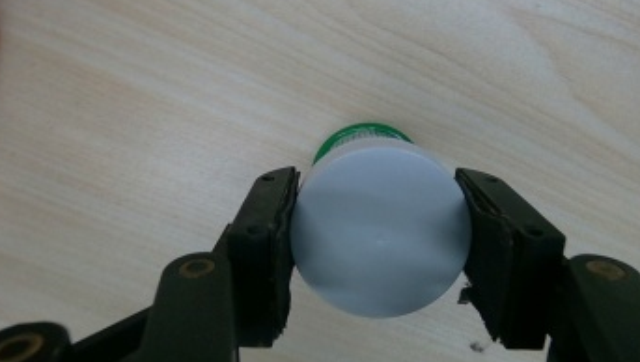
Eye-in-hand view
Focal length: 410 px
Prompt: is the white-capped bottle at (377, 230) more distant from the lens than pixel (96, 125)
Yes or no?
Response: No

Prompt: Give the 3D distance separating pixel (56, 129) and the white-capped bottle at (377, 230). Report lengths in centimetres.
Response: 13 centimetres

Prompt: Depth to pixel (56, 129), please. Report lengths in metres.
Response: 0.15 metres

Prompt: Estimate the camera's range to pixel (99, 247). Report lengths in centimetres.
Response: 16 centimetres

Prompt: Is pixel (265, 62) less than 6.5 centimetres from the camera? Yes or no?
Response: No

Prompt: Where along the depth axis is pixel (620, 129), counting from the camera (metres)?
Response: 0.13 metres

